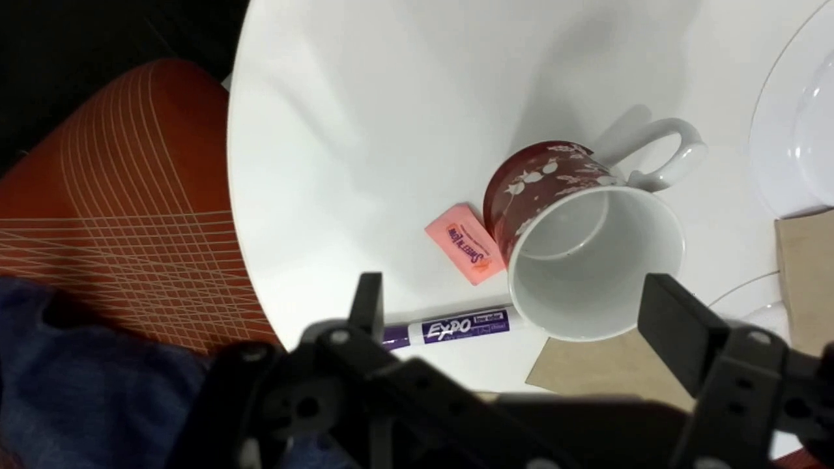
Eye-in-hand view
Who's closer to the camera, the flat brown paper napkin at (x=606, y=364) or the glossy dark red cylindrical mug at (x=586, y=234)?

The glossy dark red cylindrical mug is in front.

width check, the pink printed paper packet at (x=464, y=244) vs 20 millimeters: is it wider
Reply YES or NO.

YES

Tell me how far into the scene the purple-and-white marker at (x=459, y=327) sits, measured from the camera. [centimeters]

The purple-and-white marker at (x=459, y=327) sits about 35.5 centimeters away.

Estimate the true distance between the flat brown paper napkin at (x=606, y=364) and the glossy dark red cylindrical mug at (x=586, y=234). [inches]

It's about 4.9 inches.

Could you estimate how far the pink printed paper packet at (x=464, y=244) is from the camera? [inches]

About 13.2 inches from the camera.

